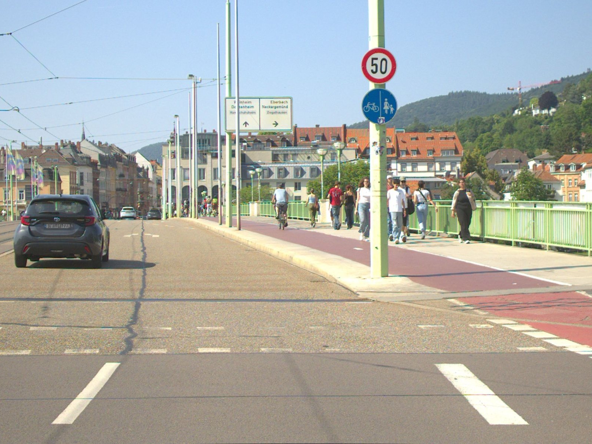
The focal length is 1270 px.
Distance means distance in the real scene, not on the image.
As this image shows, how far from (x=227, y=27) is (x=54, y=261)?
3880cm

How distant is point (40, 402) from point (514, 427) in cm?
334

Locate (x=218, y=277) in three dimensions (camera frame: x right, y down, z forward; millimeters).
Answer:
(-1315, 940, 21568)

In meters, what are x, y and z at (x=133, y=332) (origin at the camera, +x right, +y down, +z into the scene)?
(-1.72, 1.16, 13.43)

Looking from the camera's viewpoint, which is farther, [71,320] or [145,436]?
[71,320]

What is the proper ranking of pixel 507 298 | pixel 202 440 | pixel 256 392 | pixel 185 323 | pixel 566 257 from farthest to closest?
pixel 566 257
pixel 507 298
pixel 185 323
pixel 256 392
pixel 202 440

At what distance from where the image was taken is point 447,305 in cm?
1685

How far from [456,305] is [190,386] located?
760cm

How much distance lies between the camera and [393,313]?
15.7m

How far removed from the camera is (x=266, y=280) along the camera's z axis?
21.0 meters

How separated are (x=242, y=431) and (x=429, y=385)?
2.40 meters

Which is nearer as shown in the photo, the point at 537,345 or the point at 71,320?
the point at 537,345

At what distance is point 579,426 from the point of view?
8415 mm

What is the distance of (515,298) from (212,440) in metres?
10.2

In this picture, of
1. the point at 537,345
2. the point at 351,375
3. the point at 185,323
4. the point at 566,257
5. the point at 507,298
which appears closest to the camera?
the point at 351,375

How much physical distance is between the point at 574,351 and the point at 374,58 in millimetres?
9432

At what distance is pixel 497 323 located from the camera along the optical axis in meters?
14.6

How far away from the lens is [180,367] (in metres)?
10.8

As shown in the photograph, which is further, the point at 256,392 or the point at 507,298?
the point at 507,298

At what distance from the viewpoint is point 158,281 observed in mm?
20556

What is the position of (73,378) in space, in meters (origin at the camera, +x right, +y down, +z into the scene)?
(-1.81, 1.26, 10.29)

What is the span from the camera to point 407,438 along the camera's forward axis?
25.9ft

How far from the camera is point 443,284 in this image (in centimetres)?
1963
